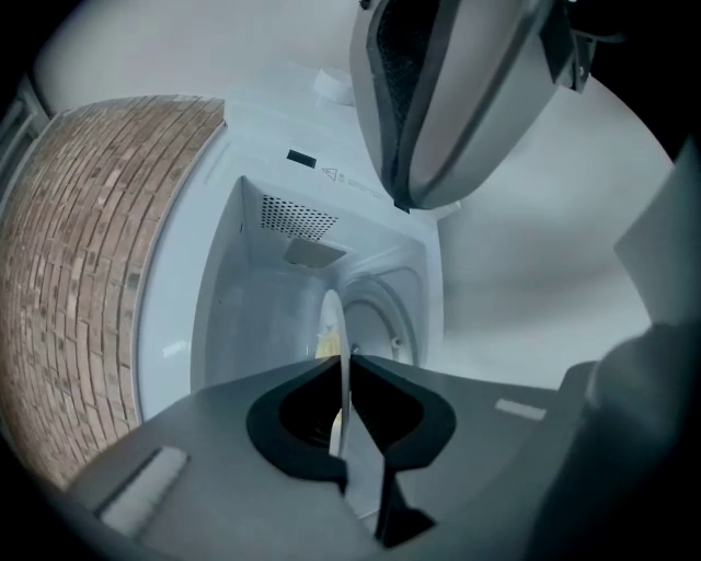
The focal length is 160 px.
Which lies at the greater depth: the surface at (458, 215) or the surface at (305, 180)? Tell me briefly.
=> My answer is the surface at (458, 215).
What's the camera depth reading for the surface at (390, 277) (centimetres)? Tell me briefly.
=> 18.9 centimetres from the camera.
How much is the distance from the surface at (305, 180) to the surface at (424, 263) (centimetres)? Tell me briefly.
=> The distance is about 13.4 centimetres.
